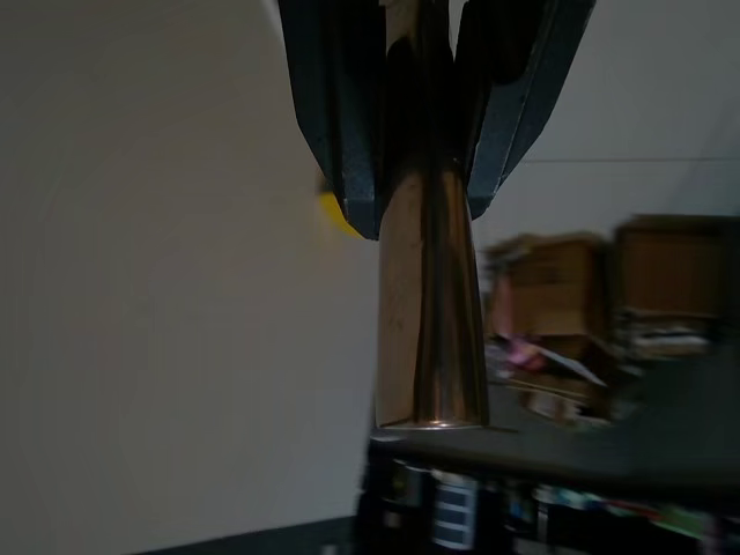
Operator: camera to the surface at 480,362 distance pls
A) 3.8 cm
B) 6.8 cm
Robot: B
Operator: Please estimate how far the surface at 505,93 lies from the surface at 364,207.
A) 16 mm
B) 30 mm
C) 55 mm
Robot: B
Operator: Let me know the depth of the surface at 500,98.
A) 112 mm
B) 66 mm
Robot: B
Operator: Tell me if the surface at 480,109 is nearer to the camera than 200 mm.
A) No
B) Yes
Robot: B
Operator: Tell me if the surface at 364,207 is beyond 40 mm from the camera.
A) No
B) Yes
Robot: B
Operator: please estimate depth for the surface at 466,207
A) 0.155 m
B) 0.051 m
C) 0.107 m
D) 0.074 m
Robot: D
